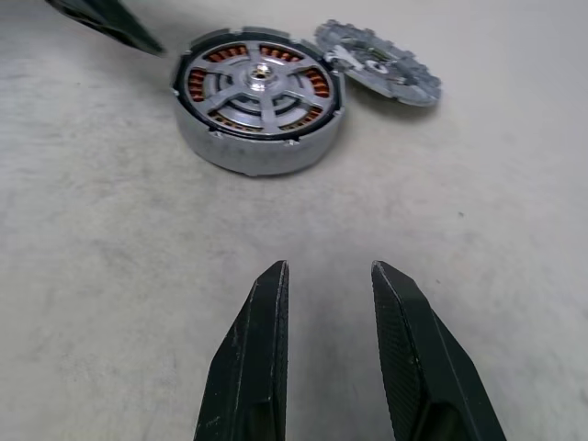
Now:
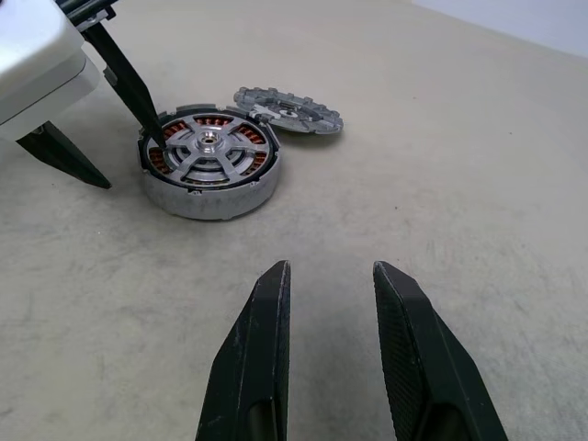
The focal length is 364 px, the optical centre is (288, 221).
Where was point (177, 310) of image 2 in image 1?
[151, 262]
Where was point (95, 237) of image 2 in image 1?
[97, 153]
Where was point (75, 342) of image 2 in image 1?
[34, 263]
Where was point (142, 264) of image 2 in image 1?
[135, 197]
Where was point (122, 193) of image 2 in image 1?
[145, 112]
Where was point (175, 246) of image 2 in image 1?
[178, 187]
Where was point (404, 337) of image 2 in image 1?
on the gripper
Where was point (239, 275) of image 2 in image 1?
[235, 241]
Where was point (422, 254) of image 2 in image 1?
[473, 283]
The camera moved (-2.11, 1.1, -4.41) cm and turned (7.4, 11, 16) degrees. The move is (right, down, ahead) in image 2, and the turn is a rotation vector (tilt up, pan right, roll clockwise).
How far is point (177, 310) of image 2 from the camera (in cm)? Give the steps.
Match in image 1: (151, 262)
Lens distortion: small
Without the rotation = (151, 262) rotated by (-7.4, -11, -16) degrees = (85, 368)
Disparity in x = 85 - 177 = -92 px
Pixels from centre = 85 - 288 = -203 px
Depth = (focal length * move right - pixels from centre * move ahead) / disparity = (364 * (-2.11) - (-203) * (-4.41)) / (-92) = (-768.04 - 895.23) / (-92) = -1663.27 / (-92) = 18.1 cm
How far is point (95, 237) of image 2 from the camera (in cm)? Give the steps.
Match in image 1: (97, 153)
Lens distortion: small
Without the rotation = (97, 153) rotated by (-7.4, -11, -16) degrees = (-8, 267)
Disparity in x = -8 - 95 = -103 px
Pixels from centre = -8 - 288 = -296 px
Depth = (focal length * move right - pixels from centre * move ahead) / disparity = (364 * (-2.11) - (-296) * (-4.41)) / (-103) = (-768.04 - 1305.36) / (-103) = -2073.4 / (-103) = 20.1 cm
